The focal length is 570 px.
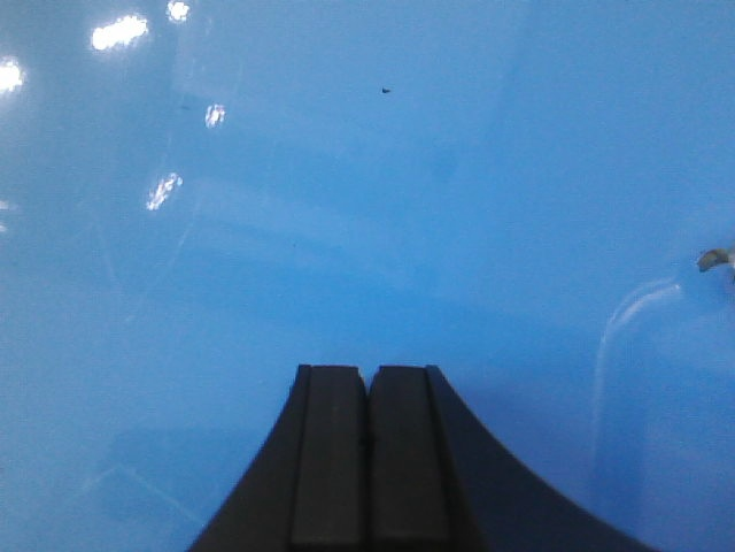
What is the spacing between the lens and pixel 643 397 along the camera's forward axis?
15.9 centimetres

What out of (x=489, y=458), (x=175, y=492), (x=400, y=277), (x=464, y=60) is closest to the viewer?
(x=489, y=458)

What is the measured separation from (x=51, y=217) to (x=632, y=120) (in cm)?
18.0

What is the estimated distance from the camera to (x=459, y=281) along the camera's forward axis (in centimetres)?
16.6

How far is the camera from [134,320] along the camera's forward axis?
15.6 centimetres

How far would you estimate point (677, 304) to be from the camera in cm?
16.6

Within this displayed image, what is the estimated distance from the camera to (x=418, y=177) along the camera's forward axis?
17.7 centimetres

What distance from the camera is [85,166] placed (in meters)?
0.17

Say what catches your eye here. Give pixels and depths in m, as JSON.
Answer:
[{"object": "glossy blue door", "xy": [369, 173], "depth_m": 0.177}]

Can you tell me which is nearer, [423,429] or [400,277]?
[423,429]

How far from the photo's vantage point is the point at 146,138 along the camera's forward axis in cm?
17.5

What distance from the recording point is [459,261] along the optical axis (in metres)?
0.17

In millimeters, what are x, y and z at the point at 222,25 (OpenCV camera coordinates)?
(-49, -78, 191)

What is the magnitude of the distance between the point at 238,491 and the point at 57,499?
0.303ft

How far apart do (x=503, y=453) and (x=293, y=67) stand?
0.14 meters

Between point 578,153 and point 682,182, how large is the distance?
0.03m

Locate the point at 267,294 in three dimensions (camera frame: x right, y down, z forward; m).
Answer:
(-0.029, 0.010, 0.162)

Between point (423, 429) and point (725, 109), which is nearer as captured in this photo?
point (423, 429)
